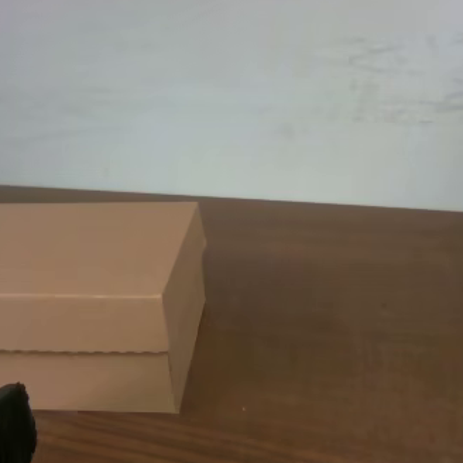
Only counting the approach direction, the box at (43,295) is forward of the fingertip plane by 15.4cm.
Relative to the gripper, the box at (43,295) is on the left.
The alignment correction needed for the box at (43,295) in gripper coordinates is 12.3cm to the left and 6.8cm down.
